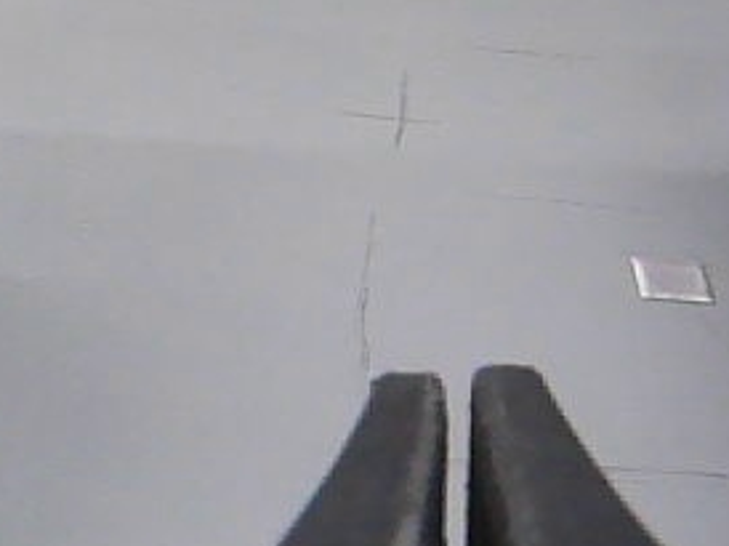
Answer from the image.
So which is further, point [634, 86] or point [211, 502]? Point [634, 86].
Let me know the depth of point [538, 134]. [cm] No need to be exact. Approximately 248cm.
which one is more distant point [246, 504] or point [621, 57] Point [621, 57].
